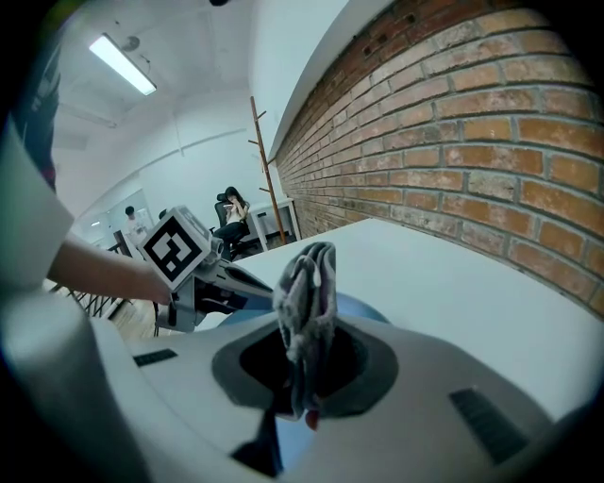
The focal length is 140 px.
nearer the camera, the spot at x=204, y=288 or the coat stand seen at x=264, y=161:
the spot at x=204, y=288
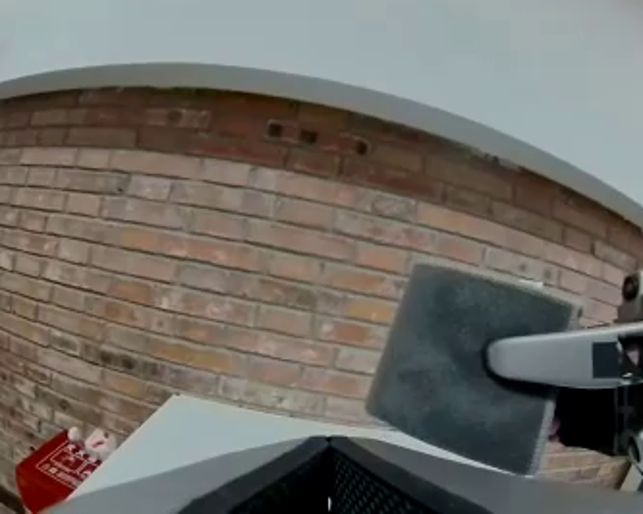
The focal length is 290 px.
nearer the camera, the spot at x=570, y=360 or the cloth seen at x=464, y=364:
the spot at x=570, y=360
